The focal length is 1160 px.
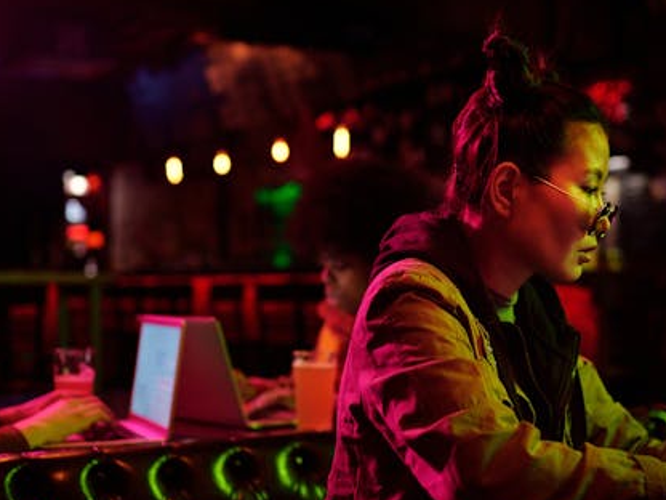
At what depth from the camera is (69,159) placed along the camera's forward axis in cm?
1547

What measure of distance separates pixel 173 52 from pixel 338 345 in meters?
9.87

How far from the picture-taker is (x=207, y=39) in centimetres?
1119

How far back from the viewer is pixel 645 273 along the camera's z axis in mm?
8238

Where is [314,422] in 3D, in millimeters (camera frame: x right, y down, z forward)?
(-45, 418, 2811)

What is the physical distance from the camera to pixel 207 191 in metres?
16.3

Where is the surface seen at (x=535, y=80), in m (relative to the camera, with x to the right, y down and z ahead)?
(0.31, -0.26, 1.79)

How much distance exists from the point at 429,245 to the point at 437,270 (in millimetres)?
50

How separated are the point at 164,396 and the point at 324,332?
1035 millimetres

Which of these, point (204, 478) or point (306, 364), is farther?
point (306, 364)

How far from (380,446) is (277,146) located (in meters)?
10.5

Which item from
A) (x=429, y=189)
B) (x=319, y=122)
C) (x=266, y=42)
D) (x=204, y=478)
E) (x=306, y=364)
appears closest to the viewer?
(x=204, y=478)

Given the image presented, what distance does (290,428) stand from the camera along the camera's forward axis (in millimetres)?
2881

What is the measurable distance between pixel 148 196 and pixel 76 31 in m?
4.82

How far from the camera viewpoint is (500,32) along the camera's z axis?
180 centimetres

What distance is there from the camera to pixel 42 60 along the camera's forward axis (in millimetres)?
12479

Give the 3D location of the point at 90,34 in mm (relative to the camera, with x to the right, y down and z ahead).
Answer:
(-2414, -2145, 11722)

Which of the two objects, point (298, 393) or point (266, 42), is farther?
point (266, 42)

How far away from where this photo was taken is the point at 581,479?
1424mm

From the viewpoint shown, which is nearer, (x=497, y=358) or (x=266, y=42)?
(x=497, y=358)

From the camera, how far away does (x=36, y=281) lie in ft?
17.7

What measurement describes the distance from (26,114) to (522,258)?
550 inches

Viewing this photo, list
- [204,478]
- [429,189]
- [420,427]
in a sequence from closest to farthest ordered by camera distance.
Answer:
[420,427] < [204,478] < [429,189]
